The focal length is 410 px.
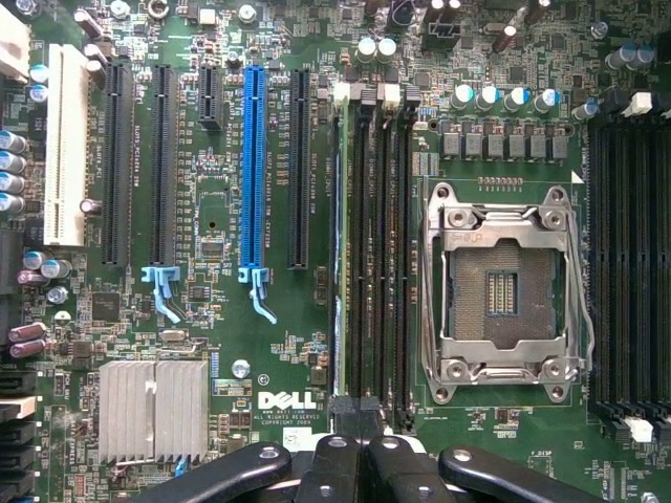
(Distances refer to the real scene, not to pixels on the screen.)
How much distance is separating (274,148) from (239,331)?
8.8 cm

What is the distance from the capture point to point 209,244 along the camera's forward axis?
192 mm

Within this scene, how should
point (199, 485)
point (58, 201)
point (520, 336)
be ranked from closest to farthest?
point (199, 485)
point (58, 201)
point (520, 336)

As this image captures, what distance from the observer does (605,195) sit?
0.199 m

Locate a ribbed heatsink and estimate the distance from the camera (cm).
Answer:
[155,412], 18.1 cm

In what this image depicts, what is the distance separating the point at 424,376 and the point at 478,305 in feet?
0.139

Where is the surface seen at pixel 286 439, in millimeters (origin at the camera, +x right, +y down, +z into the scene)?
(-22, 86, 192)

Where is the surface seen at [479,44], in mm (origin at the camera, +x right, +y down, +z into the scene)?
(71, -104, 201)

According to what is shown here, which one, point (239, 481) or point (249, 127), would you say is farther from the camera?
point (249, 127)

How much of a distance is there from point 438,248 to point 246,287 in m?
0.092

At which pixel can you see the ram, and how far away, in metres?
[339, 241], 0.187 metres

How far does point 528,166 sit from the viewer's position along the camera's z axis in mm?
201

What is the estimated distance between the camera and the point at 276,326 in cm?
19.3

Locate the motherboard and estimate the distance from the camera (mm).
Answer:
(210,346), 191 mm

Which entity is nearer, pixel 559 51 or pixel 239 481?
pixel 239 481

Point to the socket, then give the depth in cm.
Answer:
(503,283), 19.7 cm

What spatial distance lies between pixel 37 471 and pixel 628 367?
11.08 inches

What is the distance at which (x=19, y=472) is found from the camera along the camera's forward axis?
182 millimetres

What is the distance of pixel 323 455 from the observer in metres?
0.092

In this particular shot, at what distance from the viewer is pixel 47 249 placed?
18.6cm

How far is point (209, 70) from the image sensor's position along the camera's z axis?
0.185 metres
